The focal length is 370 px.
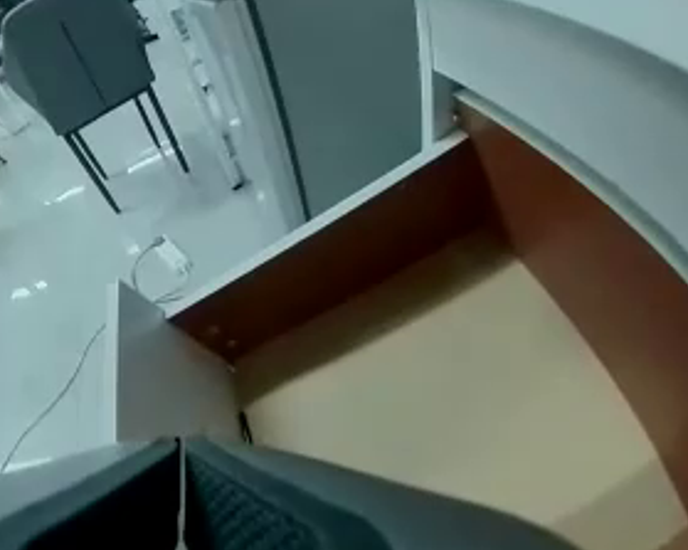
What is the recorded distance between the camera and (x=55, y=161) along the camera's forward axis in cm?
166.3

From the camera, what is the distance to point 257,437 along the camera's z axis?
0.316 m

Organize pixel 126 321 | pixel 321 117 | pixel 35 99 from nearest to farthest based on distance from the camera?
pixel 126 321
pixel 321 117
pixel 35 99

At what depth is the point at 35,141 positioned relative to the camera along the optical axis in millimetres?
1936

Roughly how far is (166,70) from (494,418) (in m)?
2.799

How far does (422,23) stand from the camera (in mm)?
224

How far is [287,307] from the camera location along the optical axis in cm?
33.7

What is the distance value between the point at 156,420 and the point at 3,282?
1514 millimetres

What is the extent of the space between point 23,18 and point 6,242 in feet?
3.812

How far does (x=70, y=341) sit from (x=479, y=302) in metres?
1.112

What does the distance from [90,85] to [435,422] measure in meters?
1.202

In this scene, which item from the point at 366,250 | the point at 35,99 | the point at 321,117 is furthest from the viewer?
the point at 35,99

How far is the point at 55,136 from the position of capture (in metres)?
1.899

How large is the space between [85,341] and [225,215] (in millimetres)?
623

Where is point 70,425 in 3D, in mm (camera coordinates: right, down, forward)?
(-679, 423, 766)

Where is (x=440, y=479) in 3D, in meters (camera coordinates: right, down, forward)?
(0.076, 0.143, 0.268)

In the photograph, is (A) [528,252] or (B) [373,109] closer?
(A) [528,252]

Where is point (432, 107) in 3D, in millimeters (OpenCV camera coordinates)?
(68, -115, 267)

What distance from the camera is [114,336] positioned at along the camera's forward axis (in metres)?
0.213

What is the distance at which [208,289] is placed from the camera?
28.9 centimetres

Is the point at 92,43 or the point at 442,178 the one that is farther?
the point at 92,43

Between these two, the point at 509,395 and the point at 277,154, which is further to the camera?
the point at 277,154

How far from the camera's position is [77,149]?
1.069 metres
